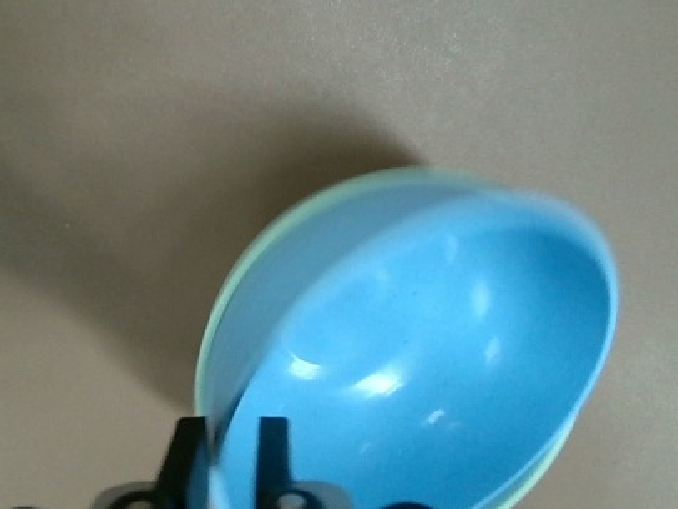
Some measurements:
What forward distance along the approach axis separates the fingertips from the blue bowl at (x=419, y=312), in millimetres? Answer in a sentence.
Ignoring sideways offset, the blue bowl at (x=419, y=312) is ahead of the fingertips along the gripper's axis by 52mm.
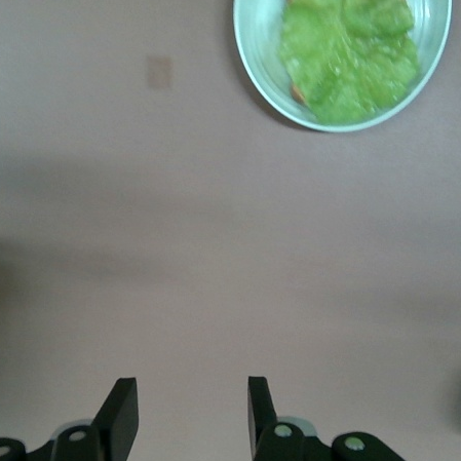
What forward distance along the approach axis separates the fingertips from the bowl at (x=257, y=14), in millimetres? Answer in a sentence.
Ignoring sideways offset, the bowl at (x=257, y=14) is ahead of the fingertips along the gripper's axis by 221mm.
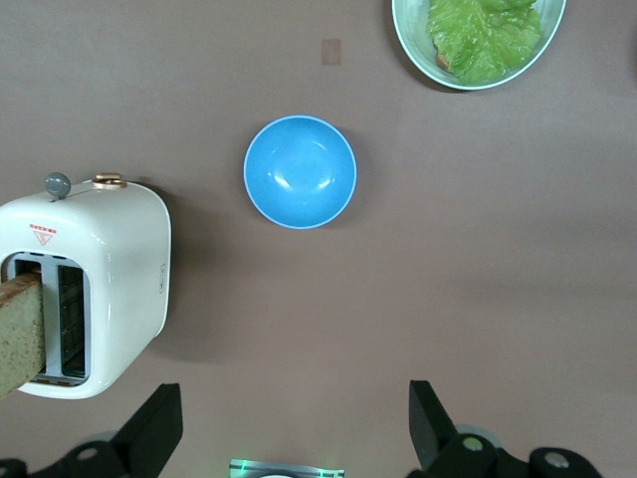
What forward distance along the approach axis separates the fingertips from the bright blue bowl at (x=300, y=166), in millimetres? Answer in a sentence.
Ignoring sideways offset, the bright blue bowl at (x=300, y=166) is ahead of the fingertips along the gripper's axis by 343mm.
